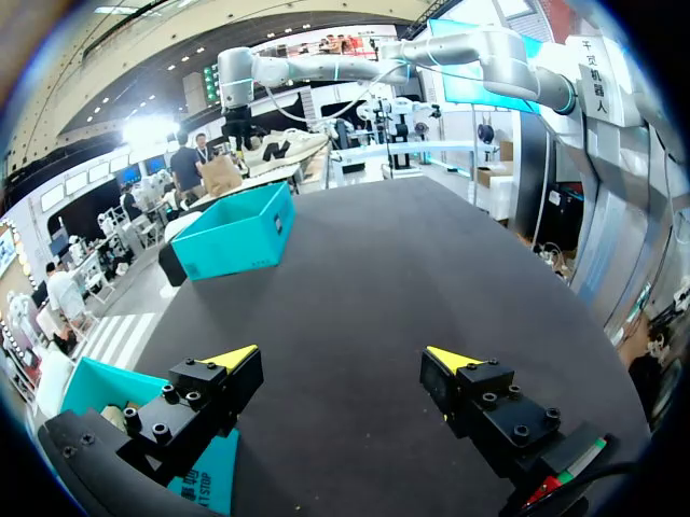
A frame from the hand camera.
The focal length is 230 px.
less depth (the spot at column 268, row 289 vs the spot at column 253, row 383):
The spot at column 253, row 383.
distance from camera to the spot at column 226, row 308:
45.3 centimeters.
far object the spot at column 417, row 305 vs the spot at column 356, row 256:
The spot at column 356, row 256.
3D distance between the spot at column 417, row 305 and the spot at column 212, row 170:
226.1 centimeters.
